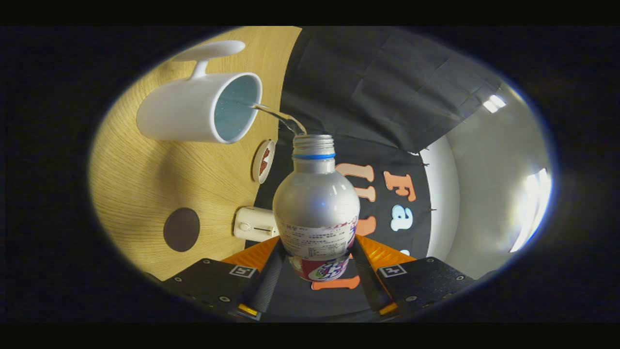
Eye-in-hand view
Say whether the spot at pixel (341, 145) is located less than 2000 millimetres from the camera that shot this. Return a boolean.
true
What depth does the camera see the spot at pixel (328, 255) at?
105 millimetres
From where this photo was taken, how far away is the silvery bottle located at (316, 203)?
93 millimetres
Give me the depth of the black cloth wall located at (387, 97).
726 millimetres
Depth-wise, the spot at pixel (305, 163) or the spot at pixel (179, 192): which comes first?
the spot at pixel (305, 163)
Tell me the distance between the camera and the spot at pixel (253, 159).
518 millimetres
